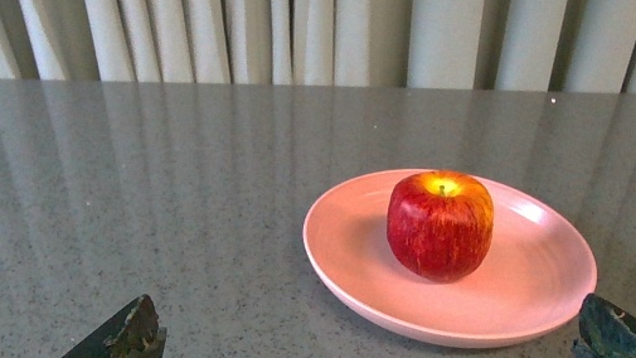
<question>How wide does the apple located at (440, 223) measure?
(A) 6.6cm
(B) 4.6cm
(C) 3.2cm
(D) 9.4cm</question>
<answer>A</answer>
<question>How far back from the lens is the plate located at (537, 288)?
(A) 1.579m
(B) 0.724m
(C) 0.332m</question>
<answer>C</answer>
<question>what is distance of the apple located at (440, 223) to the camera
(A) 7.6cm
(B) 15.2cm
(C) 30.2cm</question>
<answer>C</answer>
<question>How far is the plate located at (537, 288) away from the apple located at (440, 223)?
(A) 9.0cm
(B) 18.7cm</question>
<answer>A</answer>
